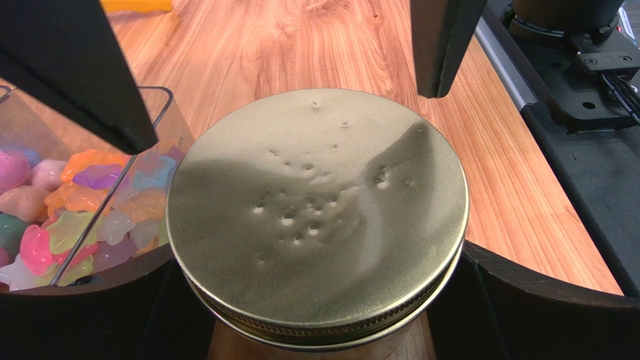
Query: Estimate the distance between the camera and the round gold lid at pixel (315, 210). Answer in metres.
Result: 0.082 m.
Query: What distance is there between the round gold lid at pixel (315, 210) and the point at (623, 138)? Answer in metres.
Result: ~0.190 m
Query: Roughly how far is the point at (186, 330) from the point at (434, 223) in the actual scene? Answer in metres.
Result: Straight line: 0.081 m.
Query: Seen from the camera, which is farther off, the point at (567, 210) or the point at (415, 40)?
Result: I'd go with the point at (567, 210).
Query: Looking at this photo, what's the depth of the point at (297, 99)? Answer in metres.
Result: 0.109 m.
